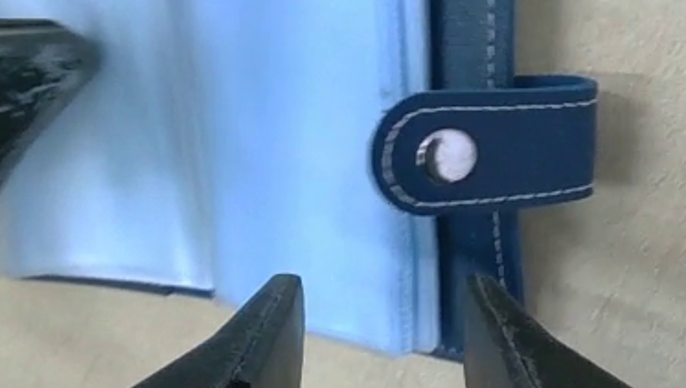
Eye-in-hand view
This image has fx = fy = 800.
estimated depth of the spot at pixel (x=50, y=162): 8.7 inches
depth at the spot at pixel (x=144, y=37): 7.7 inches
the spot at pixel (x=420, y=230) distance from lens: 6.4 inches
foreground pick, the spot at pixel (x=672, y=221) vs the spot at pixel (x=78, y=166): The spot at pixel (x=672, y=221)
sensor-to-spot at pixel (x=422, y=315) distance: 6.6 inches
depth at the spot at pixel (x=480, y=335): 4.7 inches
